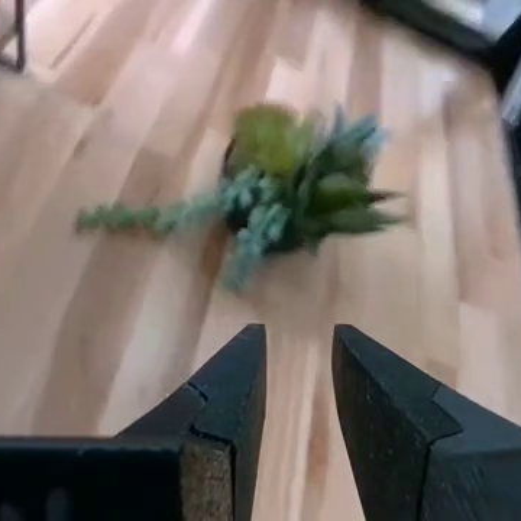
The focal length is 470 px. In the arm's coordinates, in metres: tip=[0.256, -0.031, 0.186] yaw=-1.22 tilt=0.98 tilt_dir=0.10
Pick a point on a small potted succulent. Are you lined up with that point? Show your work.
Small potted succulent: at (293, 196)
Going straight down, the gripper lands at: (158, 478)
Offset right in the image ~ 0.052 m
Offset up in the image ~ 0.159 m
Image right, in the arm's axes = (cos(yaw), sin(yaw)) = (cos(-1.22), sin(-1.22)) = (0.344, -0.939)
Image up, in the arm's axes = (-sin(yaw), cos(yaw)) = (0.939, 0.344)
Move = offset right * image right + offset up * image up = 0.052 * (0.344, -0.939) + 0.159 * (0.939, 0.344) = (0.167, 0.006) m
New position = tip + move = (0.256, -0.031) + (0.167, 0.006) = (0.423, -0.025) m
Distance to move = sqrt(0.167**2 + 0.006**2) = 0.167 m
Lined up (within 0.02 m)? 0.167 >= 0.02, so no
